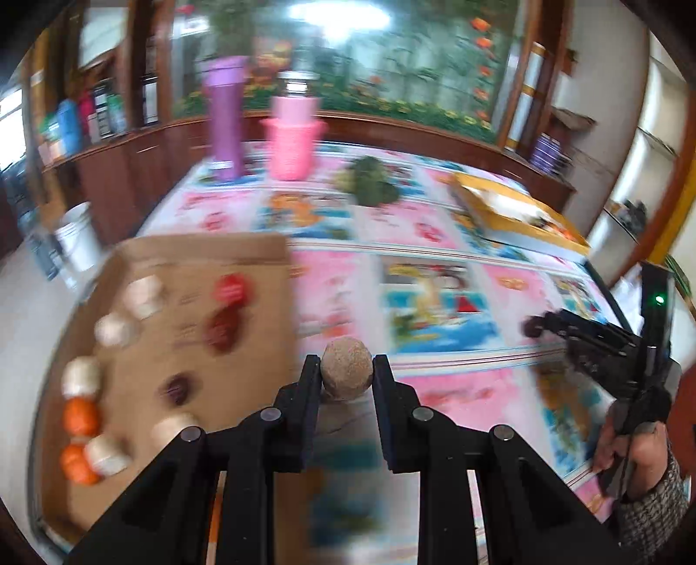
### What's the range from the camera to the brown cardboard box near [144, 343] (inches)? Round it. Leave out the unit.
7

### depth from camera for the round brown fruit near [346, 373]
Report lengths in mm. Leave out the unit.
106

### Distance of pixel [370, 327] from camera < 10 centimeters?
No

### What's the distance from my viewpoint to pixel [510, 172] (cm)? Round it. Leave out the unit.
121

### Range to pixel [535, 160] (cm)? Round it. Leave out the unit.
113

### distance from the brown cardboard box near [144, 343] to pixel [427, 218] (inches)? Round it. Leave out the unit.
15

